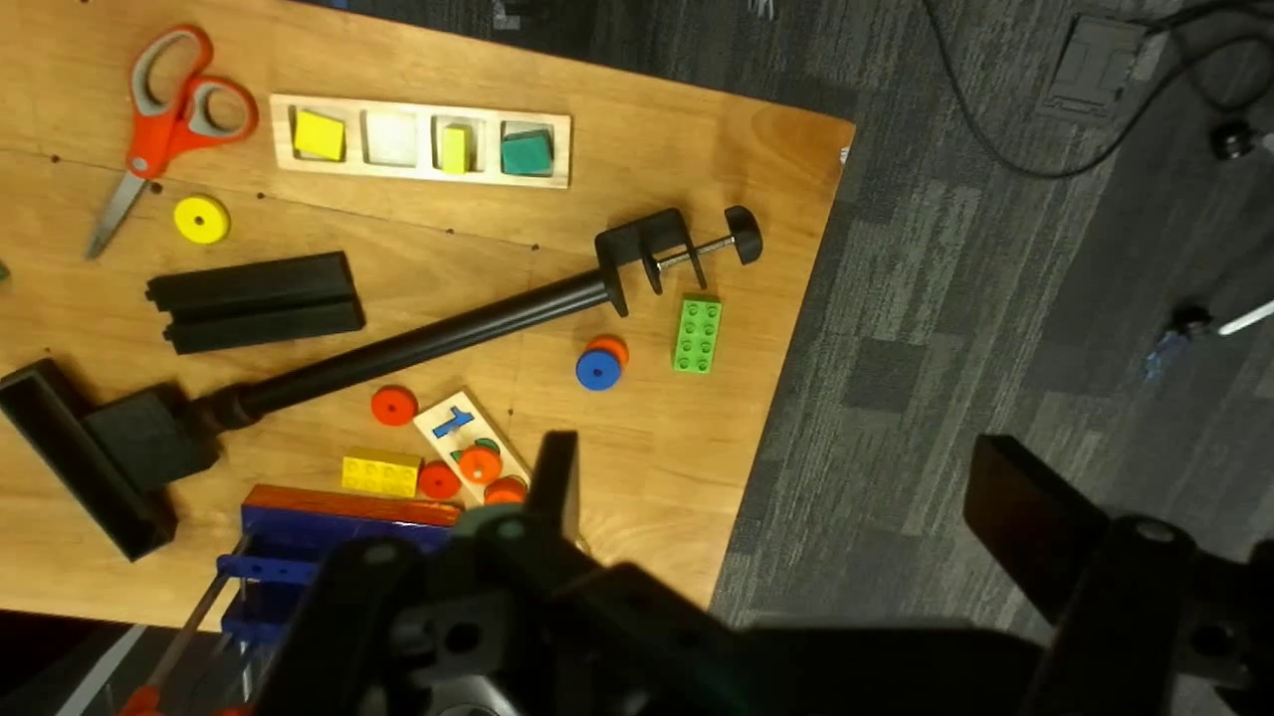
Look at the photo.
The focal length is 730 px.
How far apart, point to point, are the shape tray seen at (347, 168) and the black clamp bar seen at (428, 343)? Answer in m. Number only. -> 0.146
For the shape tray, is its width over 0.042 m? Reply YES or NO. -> YES
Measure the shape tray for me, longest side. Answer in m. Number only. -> 0.221
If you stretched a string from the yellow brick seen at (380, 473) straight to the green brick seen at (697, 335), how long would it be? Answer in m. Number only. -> 0.307
